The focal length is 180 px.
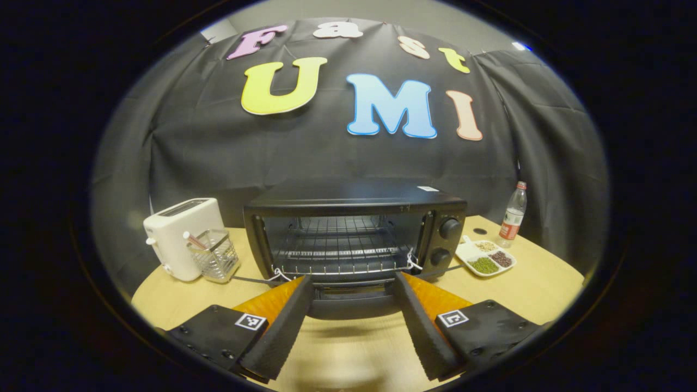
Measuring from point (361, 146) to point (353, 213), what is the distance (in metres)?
0.44

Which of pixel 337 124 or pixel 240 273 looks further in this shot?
pixel 337 124

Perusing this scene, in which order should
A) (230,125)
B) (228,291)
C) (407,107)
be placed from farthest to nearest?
(407,107) > (230,125) > (228,291)

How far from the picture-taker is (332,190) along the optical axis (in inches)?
12.82

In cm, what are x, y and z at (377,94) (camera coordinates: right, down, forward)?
(11.3, -46.4, 55.4)

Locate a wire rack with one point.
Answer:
[337,244]

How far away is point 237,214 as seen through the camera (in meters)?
0.58

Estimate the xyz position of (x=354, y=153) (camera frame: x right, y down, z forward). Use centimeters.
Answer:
(2.2, -19.0, 60.5)

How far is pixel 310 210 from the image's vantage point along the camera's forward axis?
0.757 ft

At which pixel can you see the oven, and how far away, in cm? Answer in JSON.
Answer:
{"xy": [354, 229], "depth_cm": 50.1}

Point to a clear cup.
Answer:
[213, 255]

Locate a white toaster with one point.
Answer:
(178, 238)

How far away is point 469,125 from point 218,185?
115.8cm

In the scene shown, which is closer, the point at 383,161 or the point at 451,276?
the point at 451,276

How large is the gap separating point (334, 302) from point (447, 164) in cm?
73.8

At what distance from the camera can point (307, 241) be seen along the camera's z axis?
0.43m

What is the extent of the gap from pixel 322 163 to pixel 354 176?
0.12m

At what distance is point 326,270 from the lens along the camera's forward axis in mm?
330

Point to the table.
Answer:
[523,283]

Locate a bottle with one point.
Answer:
(511, 214)

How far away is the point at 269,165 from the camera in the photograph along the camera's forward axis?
56.5 cm

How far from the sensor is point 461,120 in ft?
2.04

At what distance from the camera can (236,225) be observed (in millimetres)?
595
